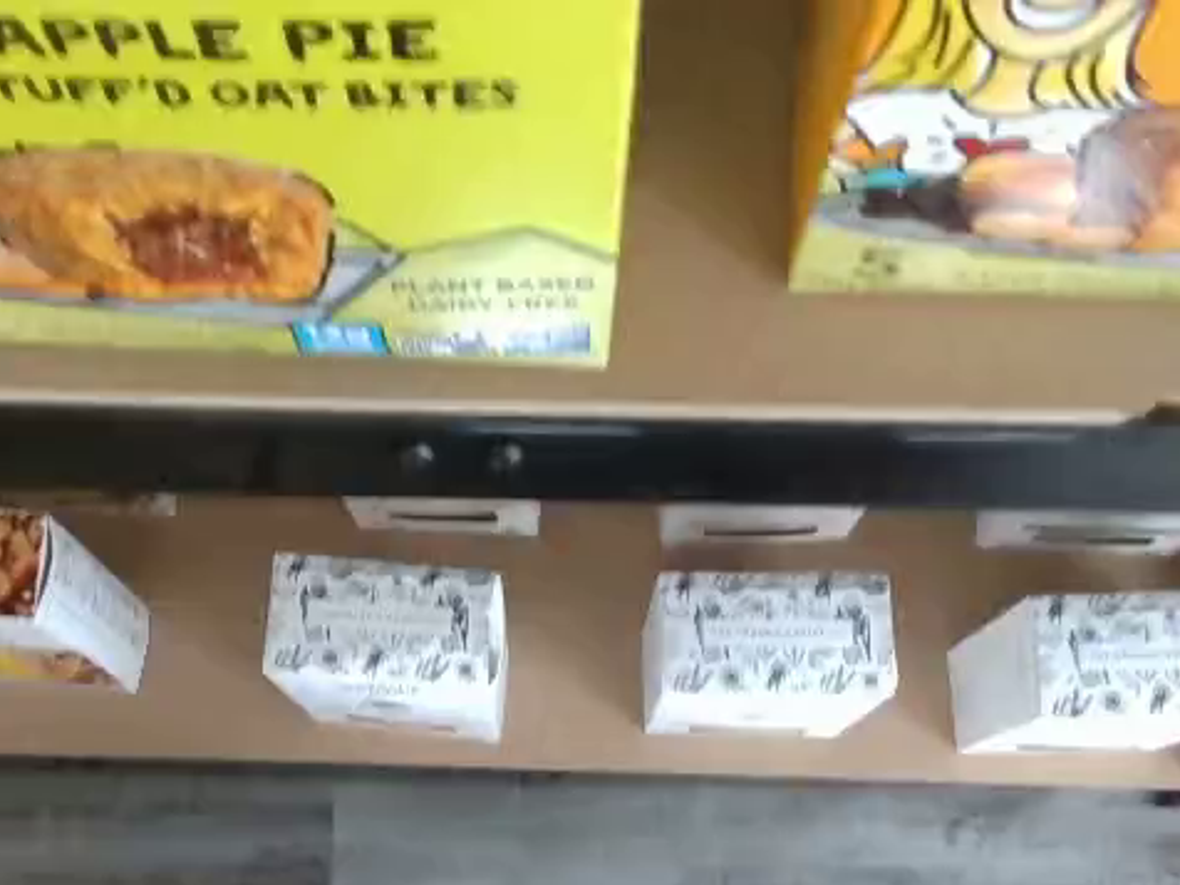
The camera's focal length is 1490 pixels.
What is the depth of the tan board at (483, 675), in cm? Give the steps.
True size: about 14.6 cm
Edges: (481, 764), (487, 541)
Size in pixels = sqrt((487 - 481)^2 + (764 - 541)^2) = 223 px
Depth = focal length * true size / size in pixels = 1490 * 14.6 / 223 = 97.6 cm
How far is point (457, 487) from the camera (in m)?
0.36
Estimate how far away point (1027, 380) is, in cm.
31.3
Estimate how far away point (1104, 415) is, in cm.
31.3
